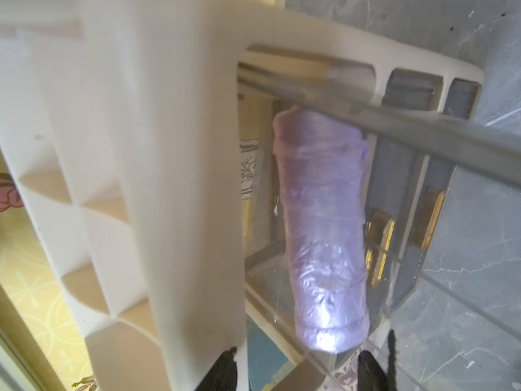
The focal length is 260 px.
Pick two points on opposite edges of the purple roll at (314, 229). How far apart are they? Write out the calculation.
True span ≈ 3.3 cm
Endpoints: (285, 230), (362, 229)
Span in pixels = √((362 − 285)² + (230 − 229)²) = 77 px
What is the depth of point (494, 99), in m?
0.205
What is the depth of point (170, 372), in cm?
8.8
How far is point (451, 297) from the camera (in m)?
0.269
